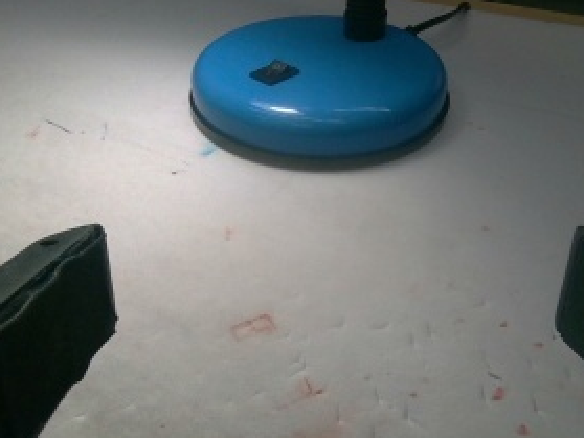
How far does the lamp at (321, 86) lie from the point of view of this shot in cm? Tell me briefly.
=> Looks like 21.9 centimeters.
Give me the depth of the point at (235, 61). (in cm) Answer in a sentence.
=> The depth is 24.2 centimeters.
Depth-wise, which is further back, the point at (264, 302) or the point at (70, 143)? Answer in a sentence.
=> The farther one is the point at (70, 143).
Tell me how much more distant the point at (484, 124) is than the point at (237, 392). (in cm) Answer in a sentence.
=> I'd say 11.0 centimeters.
Give me the depth of the point at (553, 160). (in cm) Tell me briefly.
=> About 21.6 centimeters.
Determine the distance from the lamp at (321, 86) to the point at (553, 160). (in cm) Tell me briefly.
=> Best guess: 11.7 centimeters.
Give me the direct distance from the point at (34, 189) to the point at (484, 124). (in cm) Tell me briefly.
=> Straight line: 22.3 centimeters.
